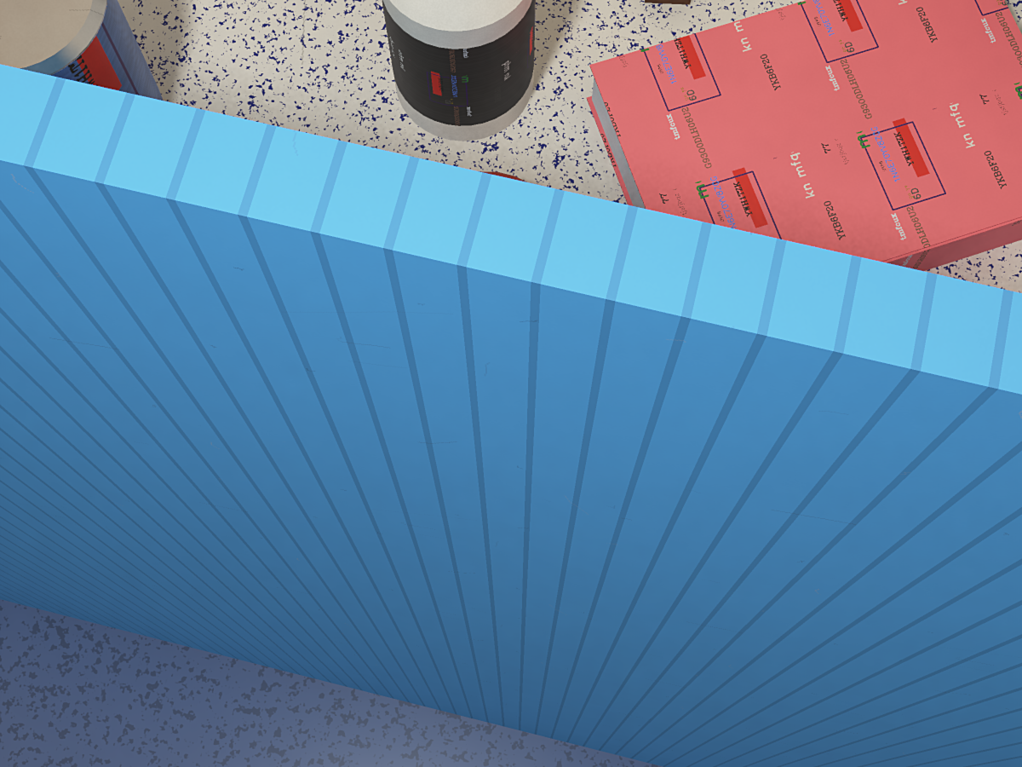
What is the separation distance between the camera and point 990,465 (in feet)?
1.050

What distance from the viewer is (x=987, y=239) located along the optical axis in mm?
645

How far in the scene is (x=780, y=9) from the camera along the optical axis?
66.3cm

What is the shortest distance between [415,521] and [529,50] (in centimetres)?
22.4

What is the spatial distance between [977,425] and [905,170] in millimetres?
364

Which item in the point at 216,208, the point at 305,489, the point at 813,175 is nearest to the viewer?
the point at 216,208

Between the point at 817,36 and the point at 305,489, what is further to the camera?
the point at 817,36

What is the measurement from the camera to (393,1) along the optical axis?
591mm

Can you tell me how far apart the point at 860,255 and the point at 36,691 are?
0.977 m

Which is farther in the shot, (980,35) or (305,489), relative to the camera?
(980,35)

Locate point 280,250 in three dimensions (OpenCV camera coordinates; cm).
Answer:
(-4.7, -2.7, 30.1)

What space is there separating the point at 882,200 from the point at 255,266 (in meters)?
0.389

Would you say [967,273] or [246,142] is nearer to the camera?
[246,142]

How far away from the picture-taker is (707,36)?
0.660 m

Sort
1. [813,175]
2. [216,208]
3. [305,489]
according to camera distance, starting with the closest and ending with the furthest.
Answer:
[216,208] < [305,489] < [813,175]

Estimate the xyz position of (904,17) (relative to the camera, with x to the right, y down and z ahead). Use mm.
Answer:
(175, -163, 662)

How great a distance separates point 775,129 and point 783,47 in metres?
0.041

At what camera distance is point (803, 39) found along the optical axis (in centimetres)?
65.9

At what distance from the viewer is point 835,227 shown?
2.072ft

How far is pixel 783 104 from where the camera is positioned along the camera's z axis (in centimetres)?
64.9

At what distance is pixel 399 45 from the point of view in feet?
2.035

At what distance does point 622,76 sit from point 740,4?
3.39 inches

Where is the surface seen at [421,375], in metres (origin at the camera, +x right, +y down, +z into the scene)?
(-0.022, -0.002, 0.360)
